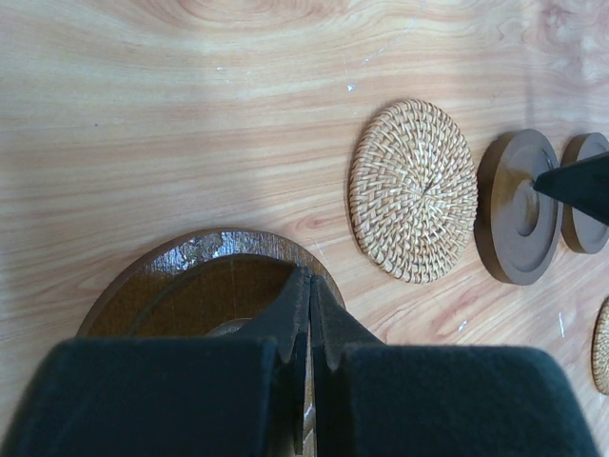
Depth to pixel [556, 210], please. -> Depth: 286 mm.
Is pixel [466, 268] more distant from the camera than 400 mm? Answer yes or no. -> No
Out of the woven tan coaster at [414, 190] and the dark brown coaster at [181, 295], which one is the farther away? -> Farther: the woven tan coaster
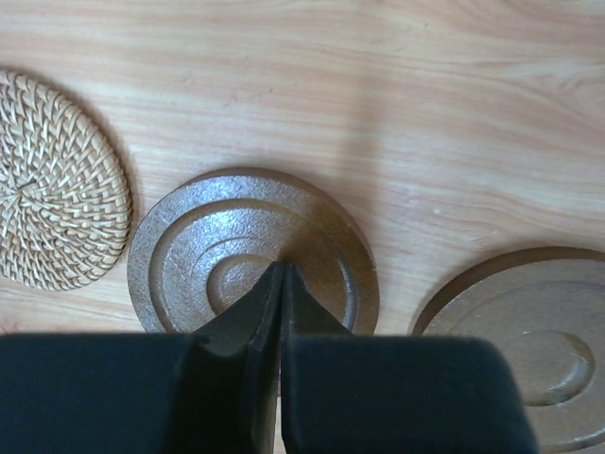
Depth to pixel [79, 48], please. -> Depth: 139 mm.
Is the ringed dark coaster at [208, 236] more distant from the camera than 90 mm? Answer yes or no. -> Yes
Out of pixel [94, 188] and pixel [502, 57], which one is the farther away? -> Farther: pixel [94, 188]
